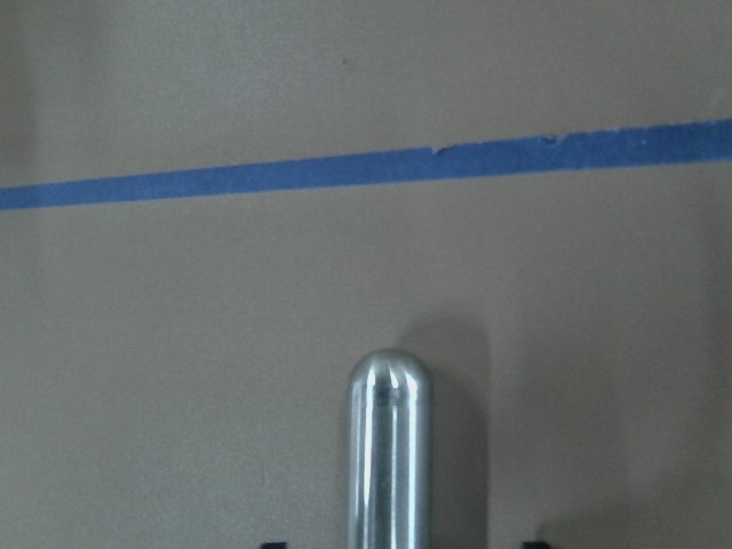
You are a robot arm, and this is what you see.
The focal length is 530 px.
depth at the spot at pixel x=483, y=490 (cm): 15
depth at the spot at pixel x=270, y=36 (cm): 18
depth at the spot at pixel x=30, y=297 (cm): 23
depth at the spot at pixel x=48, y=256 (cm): 23
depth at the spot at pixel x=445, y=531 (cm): 16
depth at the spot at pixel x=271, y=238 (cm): 18
